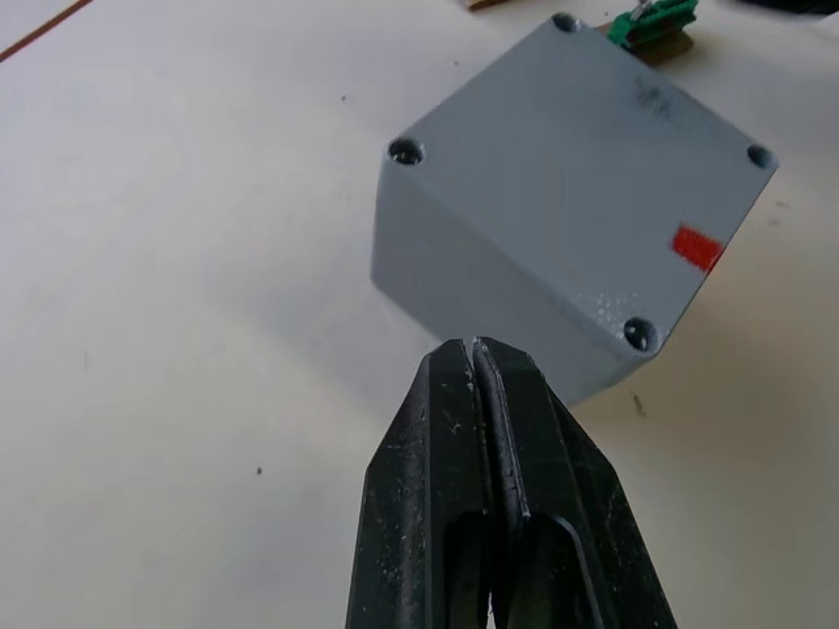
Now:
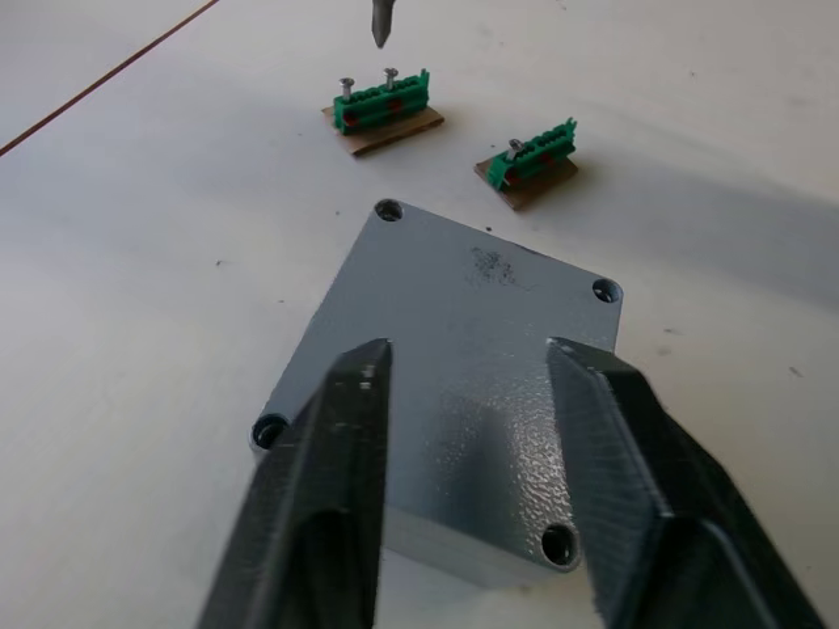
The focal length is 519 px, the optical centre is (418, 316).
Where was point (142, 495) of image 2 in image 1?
[284, 303]
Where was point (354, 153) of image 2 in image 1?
[470, 8]
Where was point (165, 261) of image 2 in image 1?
[291, 92]
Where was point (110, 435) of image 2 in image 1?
[250, 247]
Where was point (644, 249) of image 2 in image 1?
[758, 127]
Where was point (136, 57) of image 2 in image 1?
out of view
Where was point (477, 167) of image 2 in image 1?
[596, 29]
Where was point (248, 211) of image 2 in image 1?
[368, 53]
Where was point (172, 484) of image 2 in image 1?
[312, 295]
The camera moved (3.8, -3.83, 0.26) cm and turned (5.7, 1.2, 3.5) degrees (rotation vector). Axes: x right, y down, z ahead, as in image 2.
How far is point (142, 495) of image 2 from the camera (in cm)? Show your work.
In image 1: (284, 303)
Lens distortion: small
Corrected for the turn = (284, 303) rotated by (-5.7, -1.2, -3.5) degrees = (273, 363)
Shift in y = 363 - 495 = -132 px
Pixels from centre = 363 - 316 = 47 px
Depth = (focal length * move down - pixels from centre * move ahead) / shift = (519 * (-3.83) - 47 * 0.26) / (-132) = (-1987.77 - 12.22) / (-132) = -1999.99 / (-132) = 15.2 cm
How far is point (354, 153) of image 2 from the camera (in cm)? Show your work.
In image 1: (470, 8)
Lens distortion: small
Corrected for the turn = (470, 8) rotated by (-5.7, -1.2, -3.5) degrees = (440, 72)
Shift in x = 440 - 354 = 86 px
Pixels from centre = 440 - 418 = 22 px
Depth = (focal length * move right - pixels from centre * move ahead) / shift = (519 * 3.8 - 22 * 0.26) / 86 = (1972.2 - 5.72) / 86 = 1966.48 / 86 = 22.9 cm
